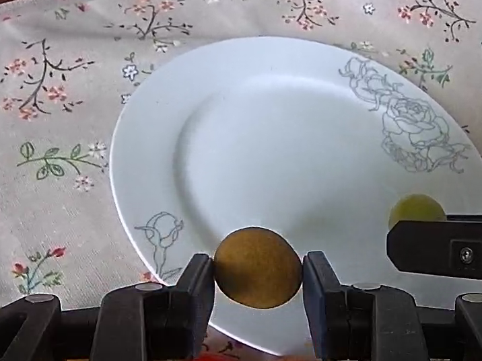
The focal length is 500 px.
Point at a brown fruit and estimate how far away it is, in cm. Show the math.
Location: (255, 267)
Edge pixels: (242, 304), (273, 232)
Apparent size = sqrt((273 - 242)**2 + (304 - 232)**2) = 78 px
Real size ~ 2.4 cm
Distance = focal length * real size / apparent size = 500 * 2.4 / 78 = 15.4 cm
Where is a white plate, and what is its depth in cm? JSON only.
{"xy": [293, 136], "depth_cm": 27.4}
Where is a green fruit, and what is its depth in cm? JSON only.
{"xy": [416, 206], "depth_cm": 18.7}
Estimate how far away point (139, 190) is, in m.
0.217
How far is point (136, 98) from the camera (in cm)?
25.2
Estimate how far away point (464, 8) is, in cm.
30.9
